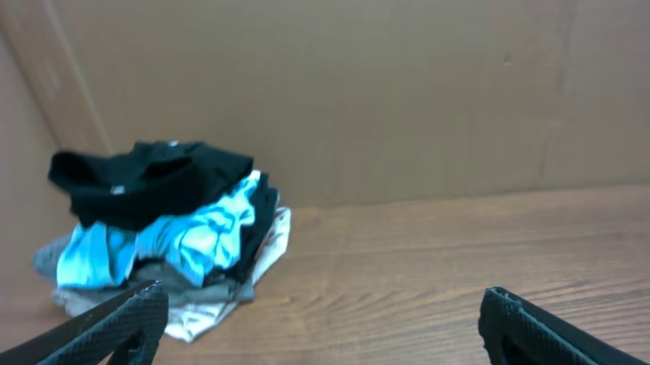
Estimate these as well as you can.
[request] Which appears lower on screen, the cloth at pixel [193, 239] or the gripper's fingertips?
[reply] the gripper's fingertips
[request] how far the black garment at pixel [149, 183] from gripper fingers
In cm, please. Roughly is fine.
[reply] 30 centimeters
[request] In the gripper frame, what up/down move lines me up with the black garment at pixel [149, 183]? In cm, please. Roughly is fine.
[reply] 8 centimeters down
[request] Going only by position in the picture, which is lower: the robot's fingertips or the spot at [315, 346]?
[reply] the spot at [315, 346]
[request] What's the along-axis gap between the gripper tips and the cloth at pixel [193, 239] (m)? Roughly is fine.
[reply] 0.24 meters
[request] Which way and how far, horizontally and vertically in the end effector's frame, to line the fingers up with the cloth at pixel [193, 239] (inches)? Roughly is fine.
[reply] 6 inches left / 6 inches down
